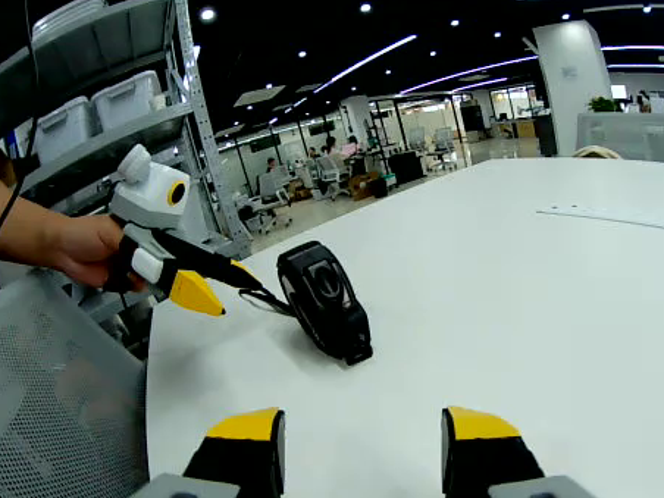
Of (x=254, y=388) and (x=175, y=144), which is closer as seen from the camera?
(x=254, y=388)

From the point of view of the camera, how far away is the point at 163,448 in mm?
185

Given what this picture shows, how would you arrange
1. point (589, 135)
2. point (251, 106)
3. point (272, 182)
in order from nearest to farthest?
1. point (589, 135)
2. point (272, 182)
3. point (251, 106)

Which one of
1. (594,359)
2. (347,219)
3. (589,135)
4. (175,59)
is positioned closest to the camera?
(594,359)

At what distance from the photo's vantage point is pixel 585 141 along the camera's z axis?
85.4 cm

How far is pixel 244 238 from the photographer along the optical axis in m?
1.085

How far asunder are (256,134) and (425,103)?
10.401 ft

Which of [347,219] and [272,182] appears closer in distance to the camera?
[347,219]

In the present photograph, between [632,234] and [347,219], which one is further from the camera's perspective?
[347,219]

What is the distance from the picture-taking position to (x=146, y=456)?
206 mm

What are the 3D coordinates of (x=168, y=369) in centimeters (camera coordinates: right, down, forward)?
(-19.3, 13.4, 30.5)

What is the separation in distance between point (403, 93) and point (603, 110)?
3.832 meters

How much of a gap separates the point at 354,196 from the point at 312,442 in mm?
4703

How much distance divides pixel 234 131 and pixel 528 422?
609.8 cm

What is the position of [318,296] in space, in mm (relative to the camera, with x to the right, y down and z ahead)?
(-11, 36, 234)

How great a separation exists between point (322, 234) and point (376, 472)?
1.770 ft

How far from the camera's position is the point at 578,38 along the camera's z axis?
285.1 centimetres

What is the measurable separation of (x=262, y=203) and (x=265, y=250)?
4.184 m

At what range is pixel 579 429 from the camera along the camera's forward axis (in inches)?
4.11

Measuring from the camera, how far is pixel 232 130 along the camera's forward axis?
5396 millimetres

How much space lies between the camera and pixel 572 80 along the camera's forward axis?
324.1cm

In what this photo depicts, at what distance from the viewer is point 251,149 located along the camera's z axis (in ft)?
17.785

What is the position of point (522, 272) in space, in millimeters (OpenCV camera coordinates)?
(192, 22, 274)
